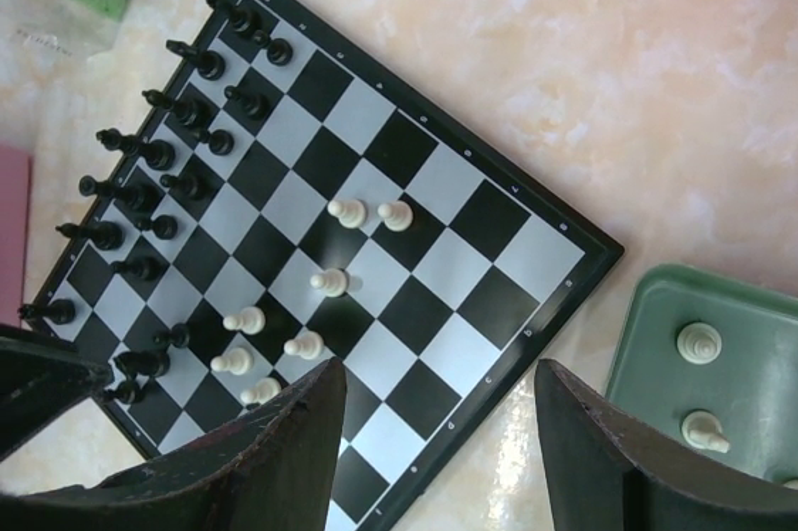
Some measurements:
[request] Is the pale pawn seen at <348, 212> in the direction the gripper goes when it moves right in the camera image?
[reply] no
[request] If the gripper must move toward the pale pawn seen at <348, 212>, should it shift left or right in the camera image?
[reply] left
